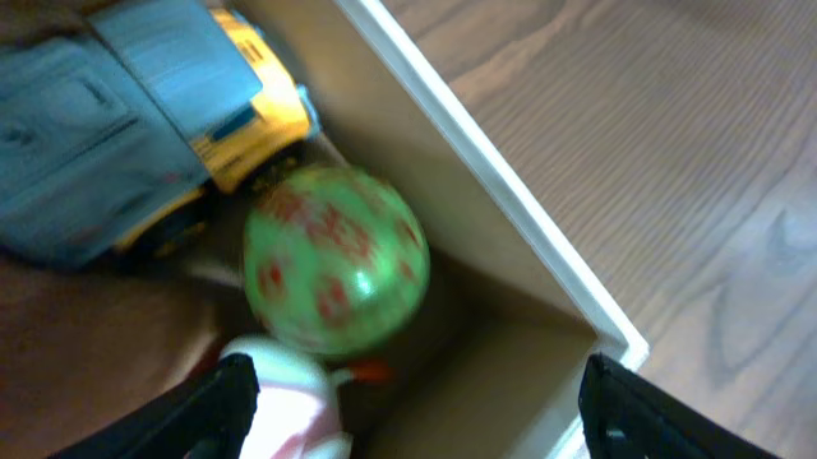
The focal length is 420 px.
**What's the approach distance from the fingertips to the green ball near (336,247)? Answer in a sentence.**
Measured along the approach axis, the fingertips are short of the green ball near (336,247) by 4 cm.

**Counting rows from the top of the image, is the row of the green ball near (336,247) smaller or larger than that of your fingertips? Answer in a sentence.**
The row number is smaller for the green ball near (336,247).

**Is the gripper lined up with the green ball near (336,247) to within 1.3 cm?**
no

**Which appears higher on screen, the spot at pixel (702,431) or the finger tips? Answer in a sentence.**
In the picture, the finger tips appear higher than the spot at pixel (702,431).

